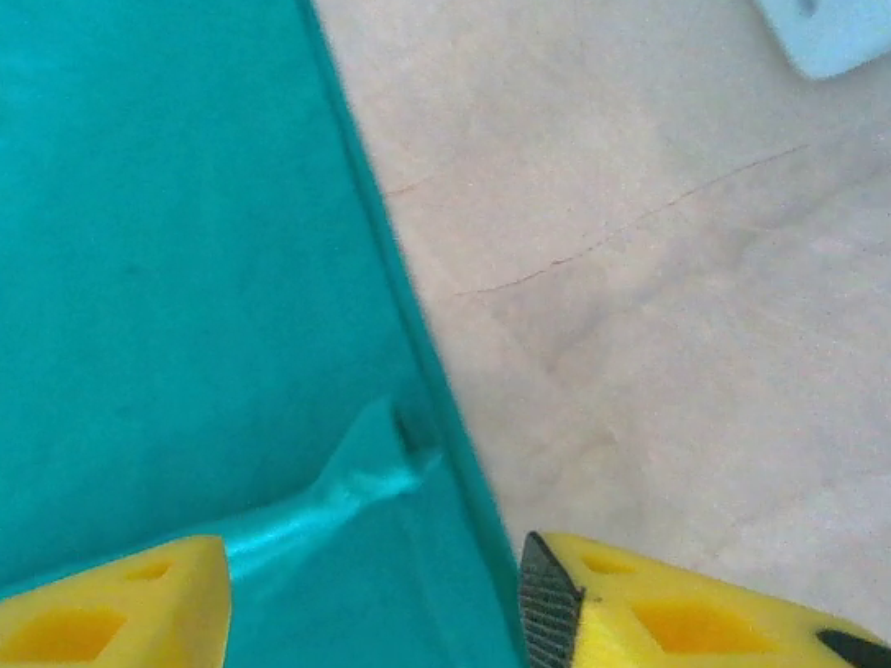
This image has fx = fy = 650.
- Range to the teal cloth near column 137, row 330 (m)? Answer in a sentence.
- The depth is 0.196 m.
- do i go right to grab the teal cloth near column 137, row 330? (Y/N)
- N
